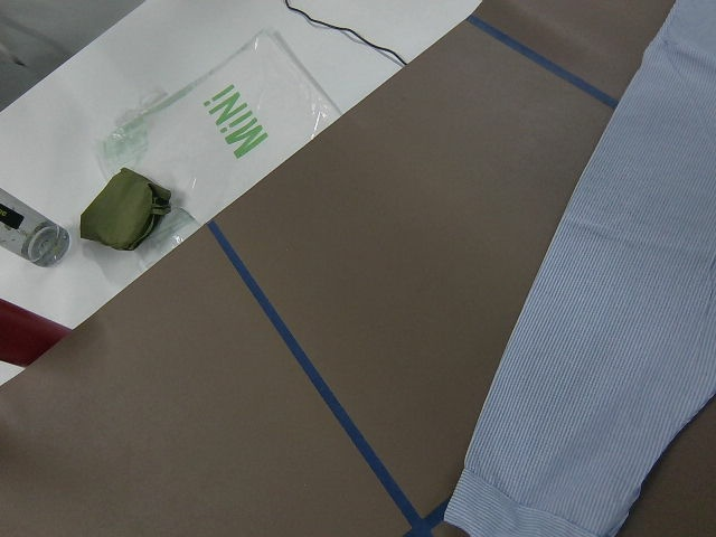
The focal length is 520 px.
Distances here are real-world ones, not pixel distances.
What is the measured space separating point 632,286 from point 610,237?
1.96 inches

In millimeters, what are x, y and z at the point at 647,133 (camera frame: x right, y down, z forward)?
(277, -132, 498)

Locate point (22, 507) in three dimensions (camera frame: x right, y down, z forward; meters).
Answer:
(-0.338, 0.238, 0.521)

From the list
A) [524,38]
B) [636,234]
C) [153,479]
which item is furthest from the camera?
[524,38]

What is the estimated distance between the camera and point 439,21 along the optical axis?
79.2 cm

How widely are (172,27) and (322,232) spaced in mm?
671

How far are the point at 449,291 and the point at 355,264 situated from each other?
10.1 centimetres

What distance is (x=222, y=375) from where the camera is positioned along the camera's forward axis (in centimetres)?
52.1

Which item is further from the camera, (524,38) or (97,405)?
(524,38)

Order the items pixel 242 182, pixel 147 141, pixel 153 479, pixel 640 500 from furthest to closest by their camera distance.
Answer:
1. pixel 147 141
2. pixel 242 182
3. pixel 153 479
4. pixel 640 500

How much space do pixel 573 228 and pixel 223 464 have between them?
38.9 centimetres

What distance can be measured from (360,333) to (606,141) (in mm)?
304

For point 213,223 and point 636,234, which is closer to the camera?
point 636,234

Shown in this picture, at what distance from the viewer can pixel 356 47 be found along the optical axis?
0.818 meters

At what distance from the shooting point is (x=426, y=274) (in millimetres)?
503

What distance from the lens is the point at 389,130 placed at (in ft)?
1.946

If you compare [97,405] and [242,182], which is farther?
[242,182]

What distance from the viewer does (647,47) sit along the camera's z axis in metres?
0.541

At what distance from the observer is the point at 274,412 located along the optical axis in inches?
19.23

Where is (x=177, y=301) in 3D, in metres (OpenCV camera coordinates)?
(-0.200, 0.033, 0.575)

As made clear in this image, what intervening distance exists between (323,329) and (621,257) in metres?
0.278

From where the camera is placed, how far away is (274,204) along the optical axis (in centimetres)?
59.5

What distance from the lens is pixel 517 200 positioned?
0.510m
